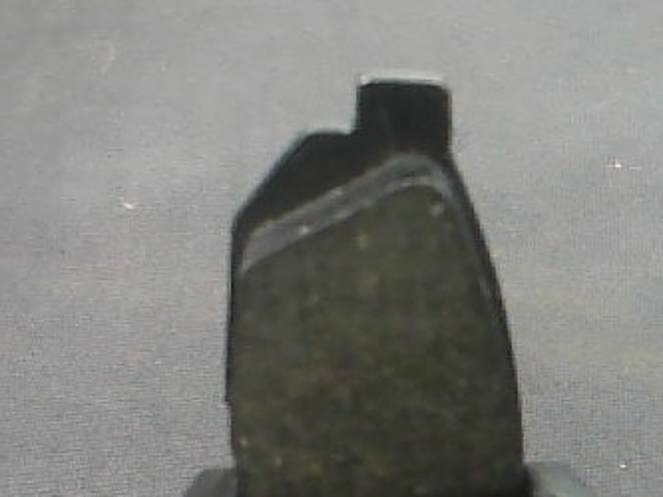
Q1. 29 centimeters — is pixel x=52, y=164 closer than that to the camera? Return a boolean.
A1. false

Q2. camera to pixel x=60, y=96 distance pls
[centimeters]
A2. 62.4 centimeters

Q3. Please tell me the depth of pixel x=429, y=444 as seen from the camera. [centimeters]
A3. 11.4 centimeters

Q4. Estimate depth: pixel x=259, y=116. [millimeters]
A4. 607 millimeters

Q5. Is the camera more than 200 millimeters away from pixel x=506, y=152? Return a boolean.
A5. true

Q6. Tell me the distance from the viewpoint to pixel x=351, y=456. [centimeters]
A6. 11.5 centimeters

